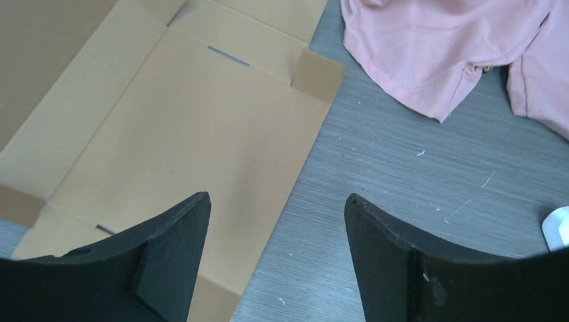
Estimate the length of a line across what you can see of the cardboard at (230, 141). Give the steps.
True size ≈ 24.2 cm
Opposite edges: (135, 75), (293, 185)
Size in pixels = √((293 - 135)² + (185 - 75)²) = 193 px
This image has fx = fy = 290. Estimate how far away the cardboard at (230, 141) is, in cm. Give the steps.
Distance = focal length × true size / size in pixels = 290 × 24.2 / 193 = 36.4 cm
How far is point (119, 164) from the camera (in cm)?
33.9
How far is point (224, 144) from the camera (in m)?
0.353
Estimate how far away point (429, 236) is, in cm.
9.0
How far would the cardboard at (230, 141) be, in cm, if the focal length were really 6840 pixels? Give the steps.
Distance = focal length × true size / size in pixels = 6840 × 24.2 / 193 = 857.7 cm
